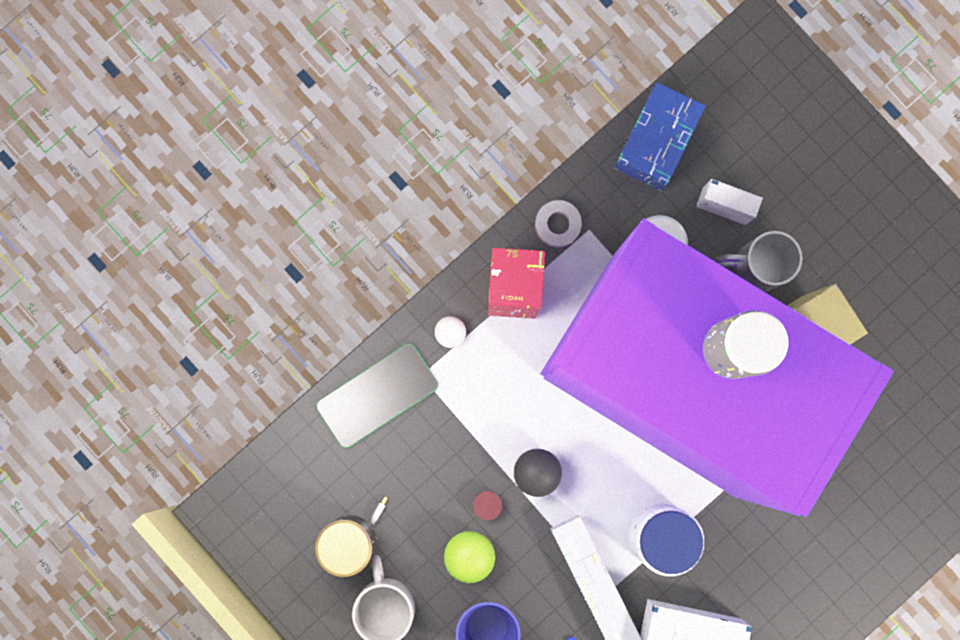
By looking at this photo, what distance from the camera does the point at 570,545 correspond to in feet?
6.71

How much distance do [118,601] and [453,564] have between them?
3.954 feet

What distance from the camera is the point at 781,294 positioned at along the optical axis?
2.11m

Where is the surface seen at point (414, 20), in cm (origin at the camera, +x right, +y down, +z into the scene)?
(-13.3, -61.0, 307.8)

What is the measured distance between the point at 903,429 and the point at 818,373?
1.564 feet

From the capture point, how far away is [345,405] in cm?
209.2

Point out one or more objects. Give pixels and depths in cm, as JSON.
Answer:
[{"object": "mug", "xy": [383, 607], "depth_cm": 207.9}]

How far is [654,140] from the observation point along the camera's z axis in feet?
6.75

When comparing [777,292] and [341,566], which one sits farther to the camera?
[777,292]

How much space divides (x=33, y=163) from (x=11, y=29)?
0.918 ft

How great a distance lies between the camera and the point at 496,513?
2.07m

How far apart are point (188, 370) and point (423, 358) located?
3.456ft

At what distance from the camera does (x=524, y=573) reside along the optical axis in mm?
2086

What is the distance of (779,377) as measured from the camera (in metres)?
1.68

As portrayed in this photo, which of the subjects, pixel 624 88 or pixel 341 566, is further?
pixel 624 88

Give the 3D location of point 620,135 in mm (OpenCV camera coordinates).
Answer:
(198, -260, 2128)

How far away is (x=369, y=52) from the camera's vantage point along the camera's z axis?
3.07 m
